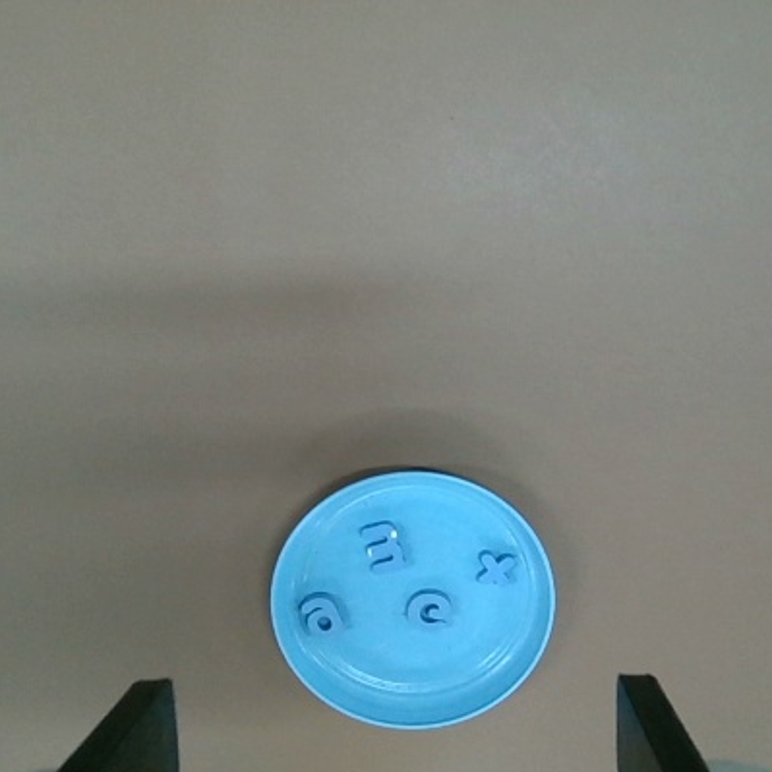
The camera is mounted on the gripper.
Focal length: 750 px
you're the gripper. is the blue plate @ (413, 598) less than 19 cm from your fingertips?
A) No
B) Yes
A
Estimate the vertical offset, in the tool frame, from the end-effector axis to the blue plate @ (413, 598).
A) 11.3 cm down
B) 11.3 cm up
A
